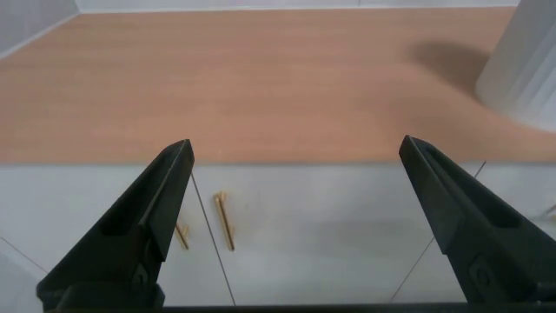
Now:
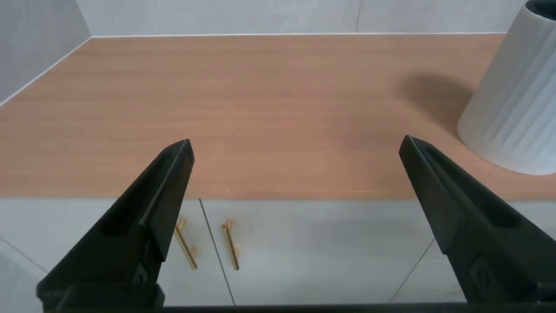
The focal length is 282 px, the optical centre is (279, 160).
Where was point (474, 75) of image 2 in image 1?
[490, 42]
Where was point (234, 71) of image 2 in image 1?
[230, 40]
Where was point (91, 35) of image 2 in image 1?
[79, 9]
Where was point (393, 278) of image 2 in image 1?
[403, 263]
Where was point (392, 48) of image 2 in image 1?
[399, 19]
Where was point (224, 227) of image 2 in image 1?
[217, 198]
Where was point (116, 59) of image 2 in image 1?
[105, 31]
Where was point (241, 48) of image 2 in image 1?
[239, 20]
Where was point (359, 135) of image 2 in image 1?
[366, 98]
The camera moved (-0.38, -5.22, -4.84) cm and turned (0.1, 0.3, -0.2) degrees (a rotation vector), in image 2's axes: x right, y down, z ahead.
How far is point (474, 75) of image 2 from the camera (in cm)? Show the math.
Same point in image 1: (490, 42)
Lens distortion: small
Corrected for the turn = (490, 42) rotated by (-0.1, -0.3, 0.2) degrees = (488, 44)
Disparity in y = 44 - 75 = -31 px
Pixels from centre = 44 - 160 = -116 px
Depth = (focal length · move down - pixels from centre · move ahead) / disparity = (282 · (-5.22) - (-116) · (-4.84)) / (-31) = (-1472.04 - 561.44) / (-31) = -2033.48 / (-31) = 65.6 cm
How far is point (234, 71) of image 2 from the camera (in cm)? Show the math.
Same point in image 1: (230, 40)
Lens distortion: small
Corrected for the turn = (230, 40) rotated by (-0.1, -0.3, 0.2) degrees = (229, 40)
Disparity in y = 40 - 71 = -31 px
Pixels from centre = 40 - 160 = -120 px
Depth = (focal length · move down - pixels from centre · move ahead) / disparity = (282 · (-5.22) - (-120) · (-4.84)) / (-31) = (-1472.04 - 580.8) / (-31) = -2052.84 / (-31) = 66.2 cm
